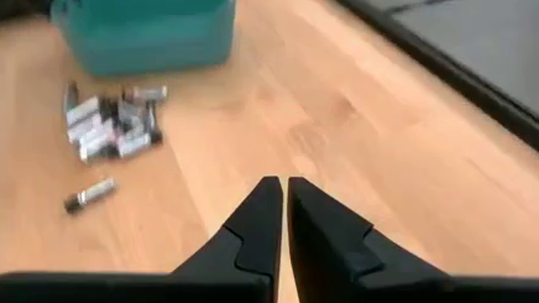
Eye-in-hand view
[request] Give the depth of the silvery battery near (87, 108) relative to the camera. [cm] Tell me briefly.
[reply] 41.6 centimetres or so.
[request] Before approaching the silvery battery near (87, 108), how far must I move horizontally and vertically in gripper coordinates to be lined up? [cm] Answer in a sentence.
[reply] Move 17.9 centimetres left and 7.7 centimetres down.
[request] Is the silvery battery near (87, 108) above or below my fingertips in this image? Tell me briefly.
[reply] In the image, the silvery battery near (87, 108) is above the fingertips.
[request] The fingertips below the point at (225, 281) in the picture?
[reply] No.
